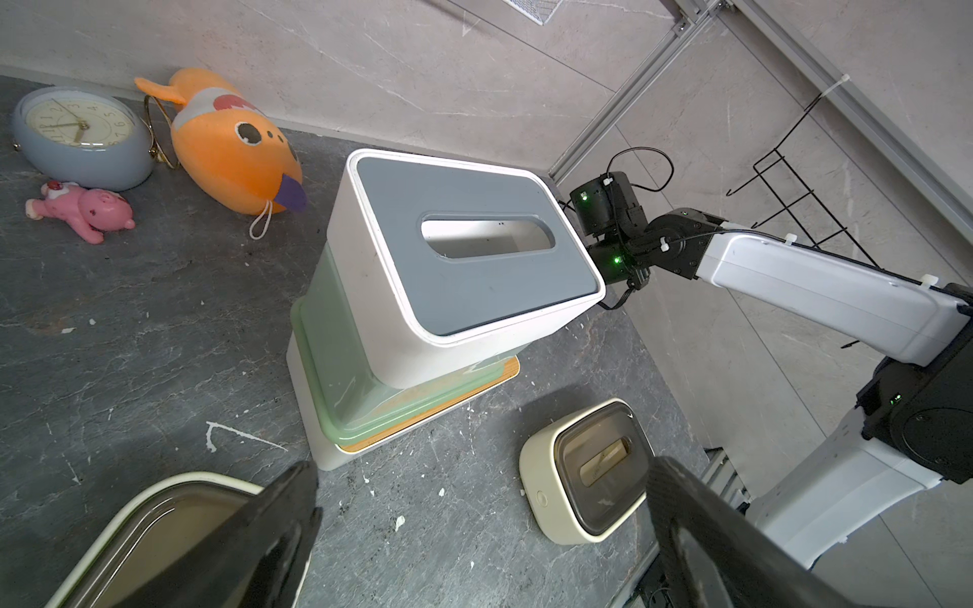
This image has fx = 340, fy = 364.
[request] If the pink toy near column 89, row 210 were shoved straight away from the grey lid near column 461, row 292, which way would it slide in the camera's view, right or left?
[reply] left
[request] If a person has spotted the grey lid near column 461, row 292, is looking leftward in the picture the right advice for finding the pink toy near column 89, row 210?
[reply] yes
